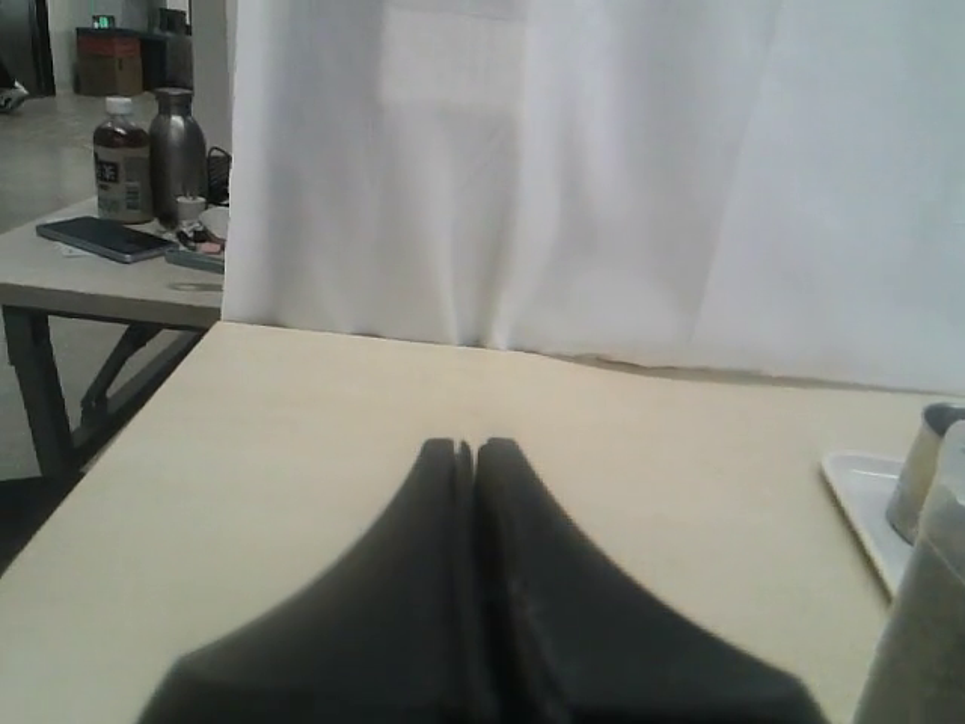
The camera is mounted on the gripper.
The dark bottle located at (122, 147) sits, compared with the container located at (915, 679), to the left in the photo.
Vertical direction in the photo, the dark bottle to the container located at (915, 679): down.
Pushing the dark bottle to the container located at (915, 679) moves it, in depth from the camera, closer
